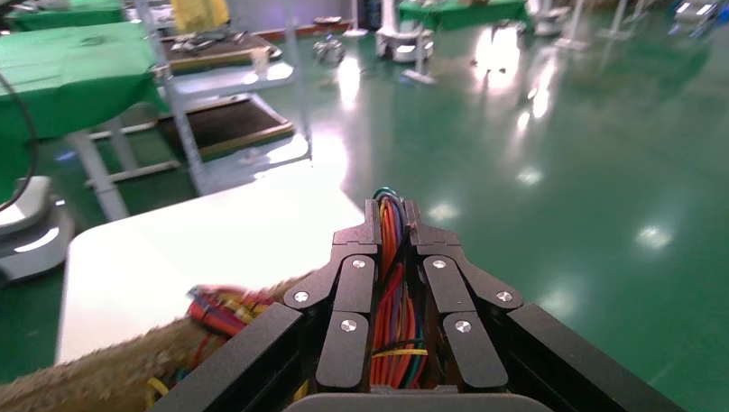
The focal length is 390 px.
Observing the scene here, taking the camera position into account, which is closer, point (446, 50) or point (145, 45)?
point (145, 45)

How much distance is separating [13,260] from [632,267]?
2.495 meters

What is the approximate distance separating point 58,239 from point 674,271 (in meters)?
2.549

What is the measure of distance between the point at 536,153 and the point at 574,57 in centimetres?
235.4

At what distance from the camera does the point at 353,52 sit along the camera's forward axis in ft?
15.667

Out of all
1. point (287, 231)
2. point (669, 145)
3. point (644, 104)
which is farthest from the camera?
point (644, 104)

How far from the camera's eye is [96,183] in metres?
1.384

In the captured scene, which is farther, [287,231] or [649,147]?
[649,147]

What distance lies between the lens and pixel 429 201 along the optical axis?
2118 millimetres

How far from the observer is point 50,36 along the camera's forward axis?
1.657 meters

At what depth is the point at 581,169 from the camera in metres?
2.245

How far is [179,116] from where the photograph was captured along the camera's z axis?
139.6 cm

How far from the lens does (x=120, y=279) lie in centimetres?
74.1

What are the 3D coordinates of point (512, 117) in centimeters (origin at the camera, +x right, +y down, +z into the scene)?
(108.8, -65.3, 289.4)

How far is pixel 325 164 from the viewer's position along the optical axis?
253.6 centimetres

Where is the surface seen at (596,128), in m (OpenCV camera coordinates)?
(1.585, -0.530, 2.663)

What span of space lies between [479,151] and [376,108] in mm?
1100

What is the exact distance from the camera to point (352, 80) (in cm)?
393.1

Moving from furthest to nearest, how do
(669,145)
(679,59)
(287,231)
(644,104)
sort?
1. (679,59)
2. (644,104)
3. (669,145)
4. (287,231)

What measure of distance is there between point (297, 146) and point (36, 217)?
3.499 feet

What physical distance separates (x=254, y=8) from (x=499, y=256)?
487.0 cm

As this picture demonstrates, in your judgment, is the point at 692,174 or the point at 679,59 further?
the point at 679,59

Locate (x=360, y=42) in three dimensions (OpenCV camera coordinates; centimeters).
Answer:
(-5.4, -213.4, 514.3)
